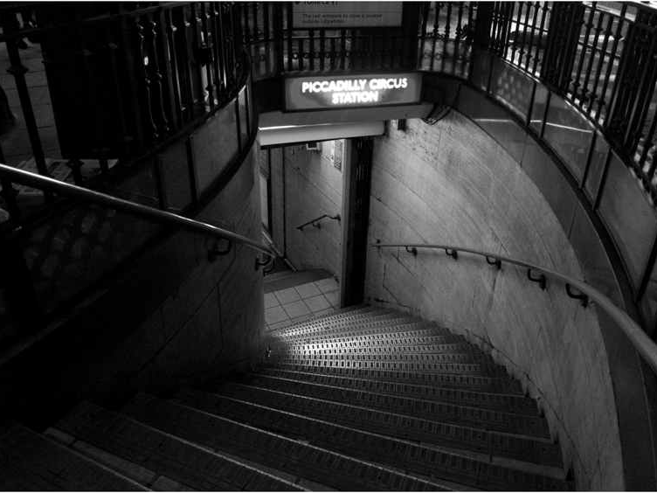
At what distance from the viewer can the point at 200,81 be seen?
3646 mm

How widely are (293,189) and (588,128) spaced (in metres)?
8.45

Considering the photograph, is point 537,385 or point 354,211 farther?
point 354,211

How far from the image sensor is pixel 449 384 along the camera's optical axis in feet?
16.1

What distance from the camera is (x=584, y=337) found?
3.38 metres

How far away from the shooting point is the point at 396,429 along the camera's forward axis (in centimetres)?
364

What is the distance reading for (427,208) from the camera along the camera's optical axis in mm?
7492

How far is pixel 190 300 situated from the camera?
3.59 meters

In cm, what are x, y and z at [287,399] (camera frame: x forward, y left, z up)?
(409, 30, -110)

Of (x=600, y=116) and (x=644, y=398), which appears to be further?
(x=600, y=116)

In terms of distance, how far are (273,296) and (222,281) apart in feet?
21.1

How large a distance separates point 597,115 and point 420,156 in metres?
4.05

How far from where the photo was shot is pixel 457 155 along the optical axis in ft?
21.3

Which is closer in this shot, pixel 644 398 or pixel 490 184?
pixel 644 398

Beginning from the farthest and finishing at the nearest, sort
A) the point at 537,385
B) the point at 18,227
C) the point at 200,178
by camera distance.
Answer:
the point at 537,385 → the point at 200,178 → the point at 18,227

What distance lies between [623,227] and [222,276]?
260 cm

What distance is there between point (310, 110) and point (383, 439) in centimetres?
425

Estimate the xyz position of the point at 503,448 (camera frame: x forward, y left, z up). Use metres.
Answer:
(3.43, -1.08, -1.25)

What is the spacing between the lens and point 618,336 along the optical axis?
9.00 feet

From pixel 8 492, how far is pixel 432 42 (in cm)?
641

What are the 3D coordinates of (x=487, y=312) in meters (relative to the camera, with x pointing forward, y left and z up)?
(5.90, -1.68, -0.70)

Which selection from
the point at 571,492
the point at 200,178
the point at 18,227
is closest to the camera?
the point at 18,227

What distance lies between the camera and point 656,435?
2.18 m
